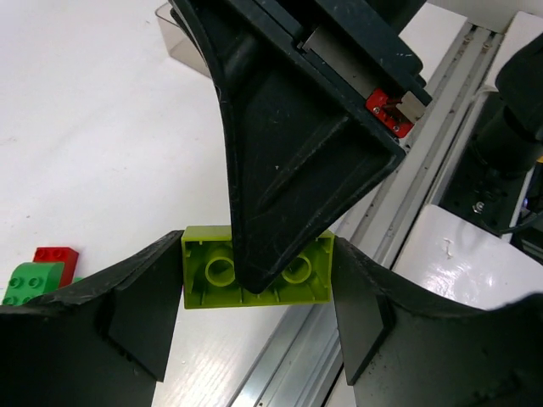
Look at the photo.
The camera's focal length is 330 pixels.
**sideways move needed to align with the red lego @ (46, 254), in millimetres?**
Left 206 millimetres

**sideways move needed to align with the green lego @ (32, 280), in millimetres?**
Left 197 millimetres

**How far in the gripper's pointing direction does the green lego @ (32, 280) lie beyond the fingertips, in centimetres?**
4.5 centimetres

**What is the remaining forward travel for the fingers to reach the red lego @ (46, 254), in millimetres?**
78 millimetres

